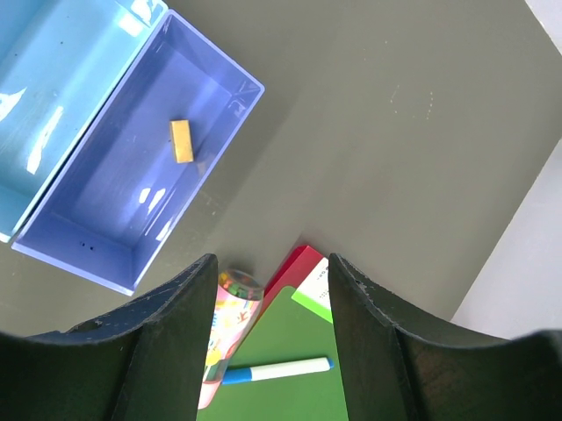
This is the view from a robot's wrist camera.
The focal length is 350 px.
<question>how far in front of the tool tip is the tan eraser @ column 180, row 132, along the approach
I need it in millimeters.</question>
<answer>136 mm</answer>
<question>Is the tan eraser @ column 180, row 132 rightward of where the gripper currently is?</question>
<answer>nope</answer>
